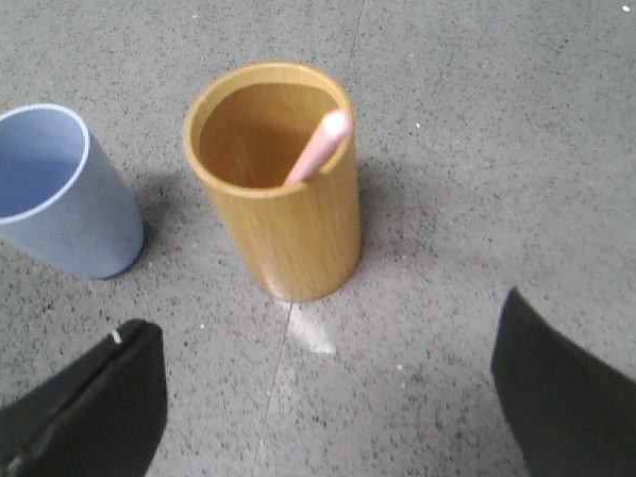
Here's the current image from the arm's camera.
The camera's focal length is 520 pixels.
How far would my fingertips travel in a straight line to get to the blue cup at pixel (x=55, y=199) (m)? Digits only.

0.207

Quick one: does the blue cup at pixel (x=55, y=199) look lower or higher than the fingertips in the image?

higher

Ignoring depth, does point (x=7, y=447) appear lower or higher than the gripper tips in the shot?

lower

